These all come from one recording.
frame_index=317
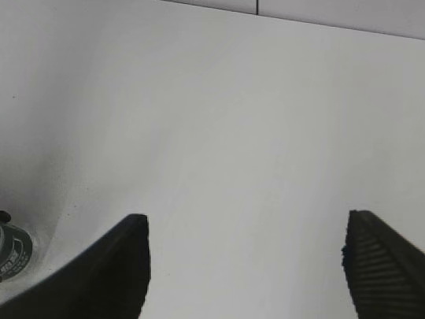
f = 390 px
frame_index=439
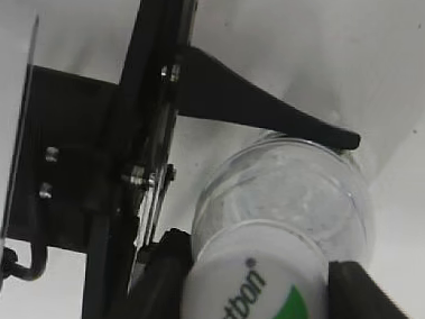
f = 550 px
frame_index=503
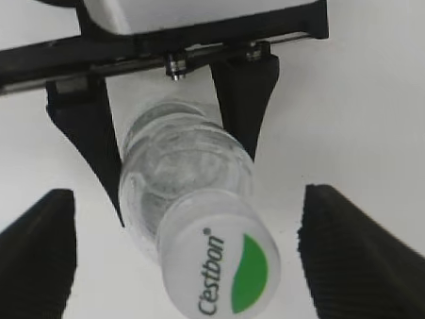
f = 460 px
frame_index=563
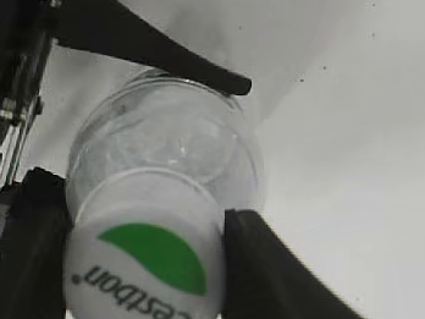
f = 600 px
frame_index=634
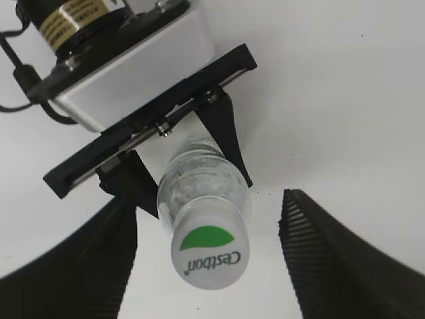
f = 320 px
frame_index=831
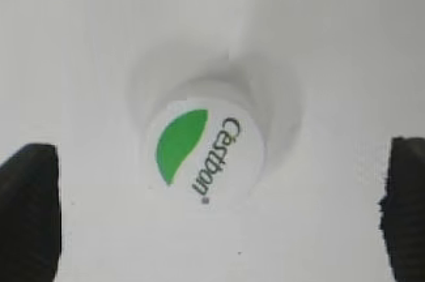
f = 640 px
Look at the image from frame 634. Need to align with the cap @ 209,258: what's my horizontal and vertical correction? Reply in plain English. Move 0.1 centimeters left and 2.1 centimeters down.
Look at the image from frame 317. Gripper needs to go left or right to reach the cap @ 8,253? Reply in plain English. My answer: left.
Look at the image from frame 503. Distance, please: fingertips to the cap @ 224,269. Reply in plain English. My estimate: 1.5 centimeters.
